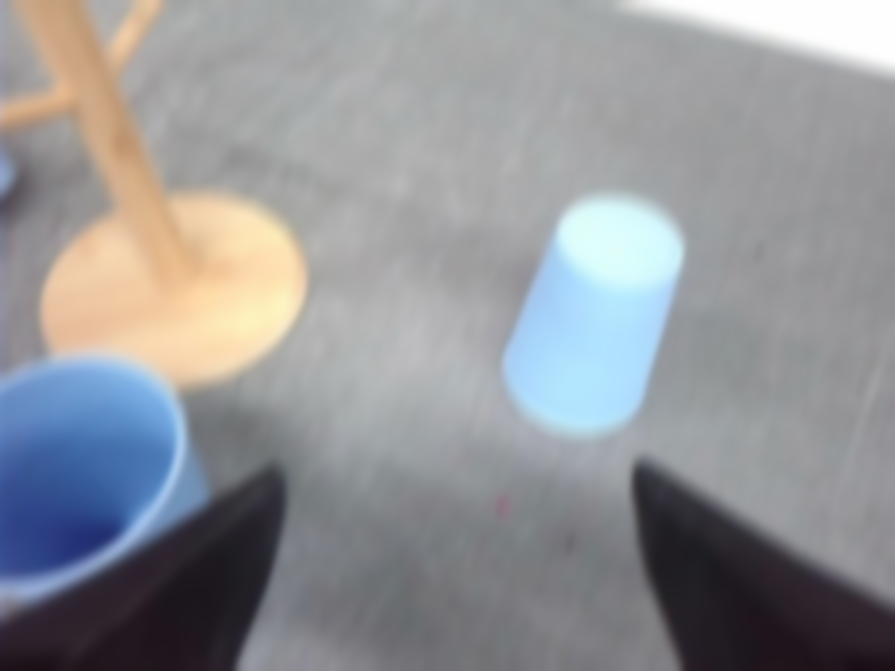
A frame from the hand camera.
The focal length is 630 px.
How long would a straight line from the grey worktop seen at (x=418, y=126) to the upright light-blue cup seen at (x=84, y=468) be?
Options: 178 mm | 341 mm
341 mm
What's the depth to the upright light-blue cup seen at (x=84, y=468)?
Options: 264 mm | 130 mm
264 mm
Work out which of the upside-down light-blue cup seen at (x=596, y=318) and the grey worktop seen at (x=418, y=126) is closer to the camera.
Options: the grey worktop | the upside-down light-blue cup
the upside-down light-blue cup
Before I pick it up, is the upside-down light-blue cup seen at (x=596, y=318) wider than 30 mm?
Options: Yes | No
Yes
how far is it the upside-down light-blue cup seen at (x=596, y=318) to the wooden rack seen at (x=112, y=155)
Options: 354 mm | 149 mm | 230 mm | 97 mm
230 mm
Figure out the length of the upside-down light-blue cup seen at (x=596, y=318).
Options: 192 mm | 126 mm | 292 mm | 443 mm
126 mm
